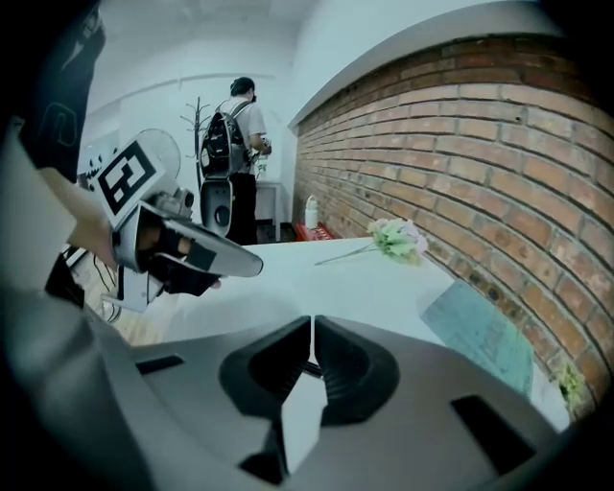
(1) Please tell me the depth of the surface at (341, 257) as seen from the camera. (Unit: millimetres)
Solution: 331 mm
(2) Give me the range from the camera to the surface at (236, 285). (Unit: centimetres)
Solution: 22.9 cm
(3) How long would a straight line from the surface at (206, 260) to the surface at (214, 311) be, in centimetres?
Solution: 11.8 cm
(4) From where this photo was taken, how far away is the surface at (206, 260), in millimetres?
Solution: 116 mm
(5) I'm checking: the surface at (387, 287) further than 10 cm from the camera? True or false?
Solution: true
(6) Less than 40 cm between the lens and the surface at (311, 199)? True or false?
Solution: false
